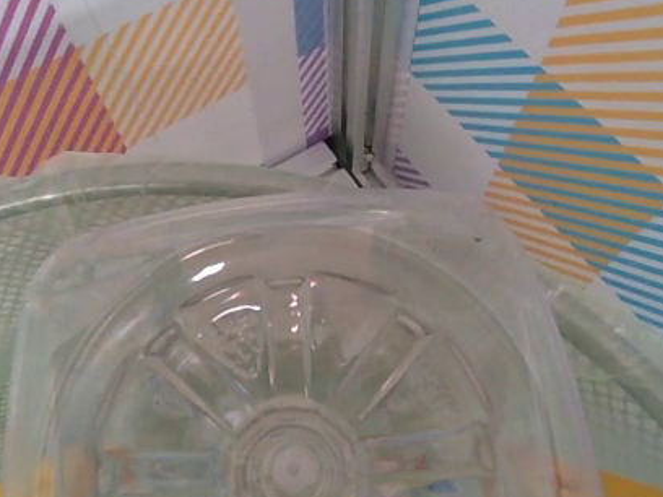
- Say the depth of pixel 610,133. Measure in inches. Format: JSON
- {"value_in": 11.8}
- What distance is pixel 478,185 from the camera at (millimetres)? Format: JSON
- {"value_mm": 426}
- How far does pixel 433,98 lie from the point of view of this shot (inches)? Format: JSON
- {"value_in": 16.4}
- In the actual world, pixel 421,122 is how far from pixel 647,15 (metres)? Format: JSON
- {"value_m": 0.207}
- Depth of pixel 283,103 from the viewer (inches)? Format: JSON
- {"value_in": 17.8}
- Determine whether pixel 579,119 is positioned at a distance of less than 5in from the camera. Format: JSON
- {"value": false}
